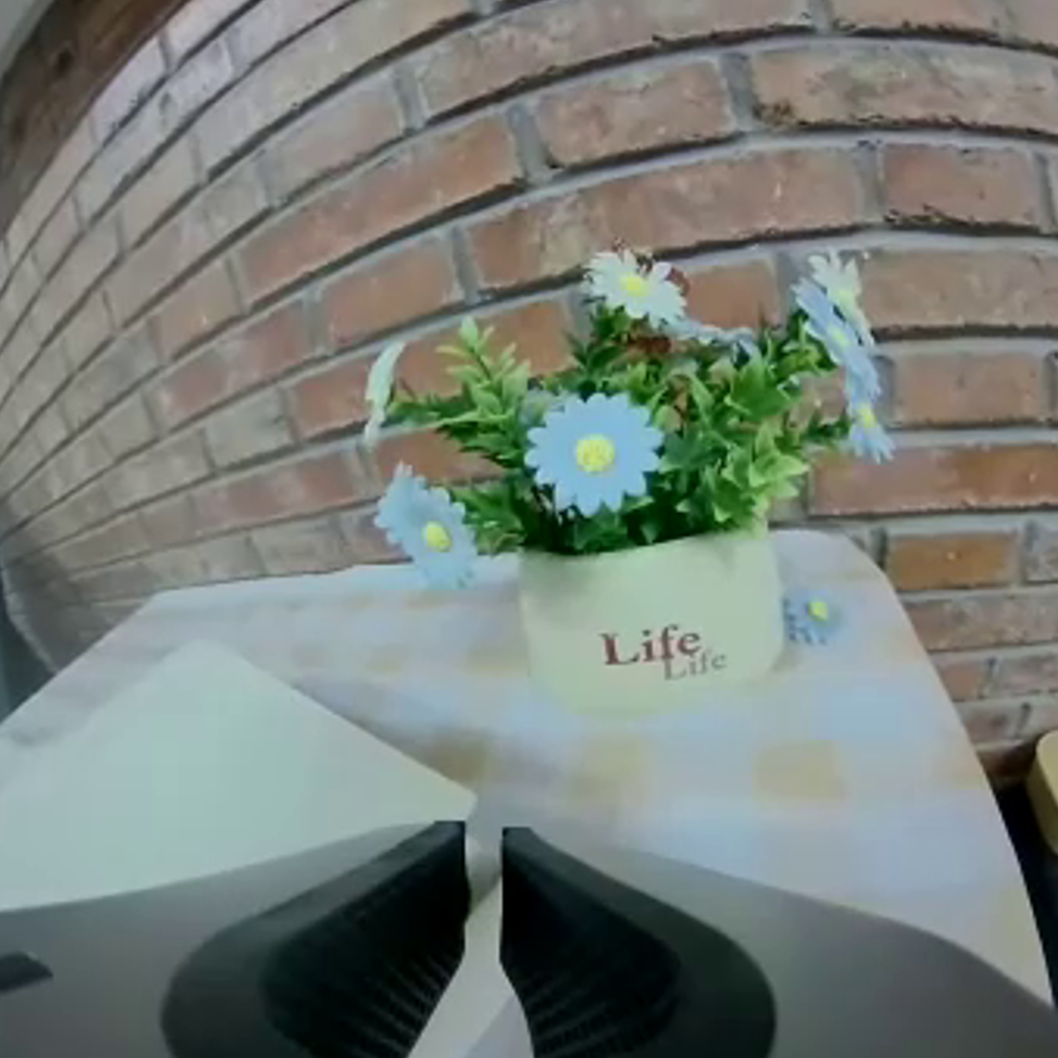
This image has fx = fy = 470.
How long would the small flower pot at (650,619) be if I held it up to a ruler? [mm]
It comes to about 112 millimetres.

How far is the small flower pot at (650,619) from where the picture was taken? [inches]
The camera is 6.9 inches from the small flower pot at (650,619).

